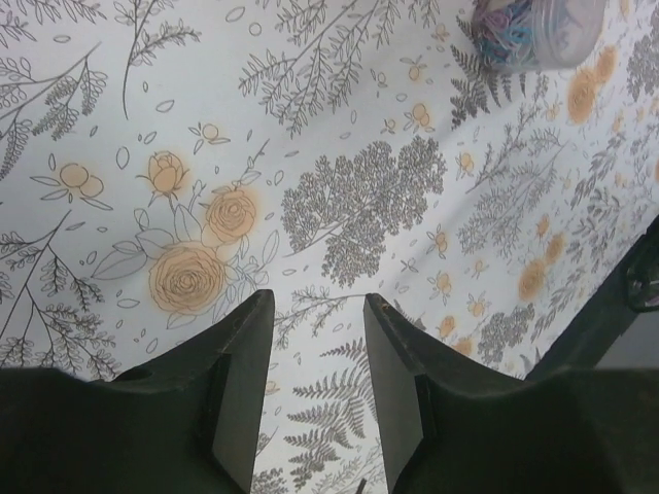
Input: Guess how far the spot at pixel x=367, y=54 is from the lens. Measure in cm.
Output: 23.4
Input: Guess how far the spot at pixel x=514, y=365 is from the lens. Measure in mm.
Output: 416
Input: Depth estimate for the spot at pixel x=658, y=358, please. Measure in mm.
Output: 658
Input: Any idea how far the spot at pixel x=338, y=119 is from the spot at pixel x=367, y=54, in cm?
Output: 4.2
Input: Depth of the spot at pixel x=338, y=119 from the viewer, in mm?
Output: 235
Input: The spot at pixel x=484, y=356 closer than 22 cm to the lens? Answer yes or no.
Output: no
